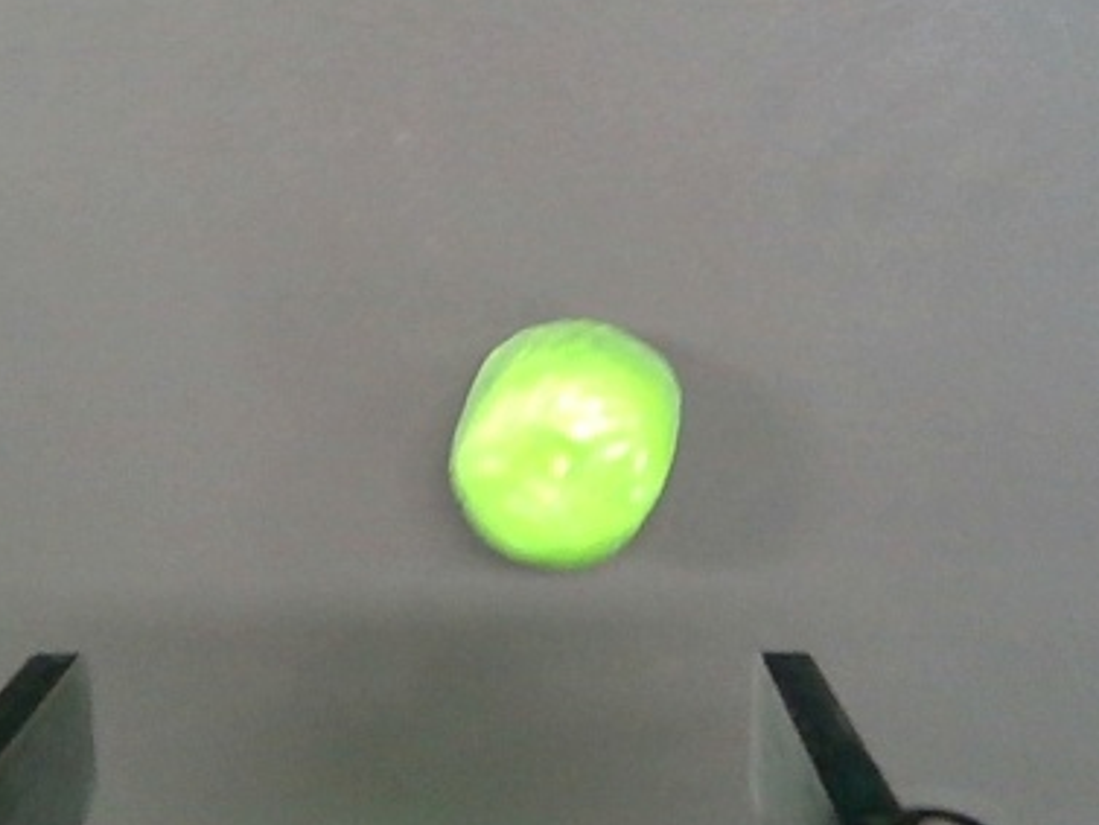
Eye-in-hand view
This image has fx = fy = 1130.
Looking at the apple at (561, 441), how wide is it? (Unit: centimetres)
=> 6.3
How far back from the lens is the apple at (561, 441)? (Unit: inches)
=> 12.6
